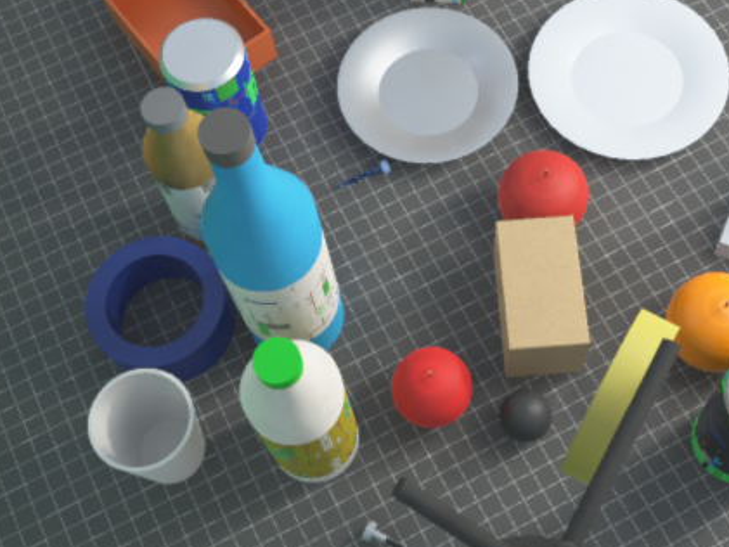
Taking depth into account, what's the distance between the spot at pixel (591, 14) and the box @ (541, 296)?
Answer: 299 mm.
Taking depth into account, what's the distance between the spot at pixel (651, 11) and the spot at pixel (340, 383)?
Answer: 468 mm.
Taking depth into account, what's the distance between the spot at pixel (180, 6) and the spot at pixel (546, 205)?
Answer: 397 mm.
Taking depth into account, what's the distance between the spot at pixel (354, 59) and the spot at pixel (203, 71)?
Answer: 167 mm.
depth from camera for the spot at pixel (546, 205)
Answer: 876 mm.
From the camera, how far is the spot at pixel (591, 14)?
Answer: 996 mm.
